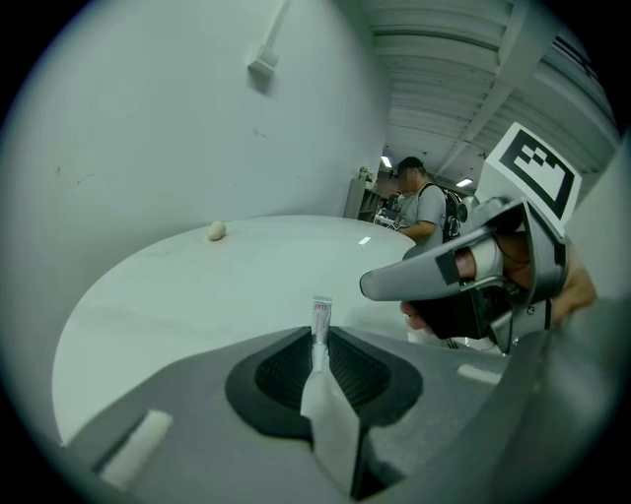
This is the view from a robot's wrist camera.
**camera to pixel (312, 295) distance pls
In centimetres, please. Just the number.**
22.4

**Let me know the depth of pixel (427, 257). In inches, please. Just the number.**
3.3

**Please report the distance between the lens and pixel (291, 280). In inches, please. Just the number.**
9.9

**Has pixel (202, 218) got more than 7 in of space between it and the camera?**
yes

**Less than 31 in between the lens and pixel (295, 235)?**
yes

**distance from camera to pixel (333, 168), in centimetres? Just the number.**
89.3

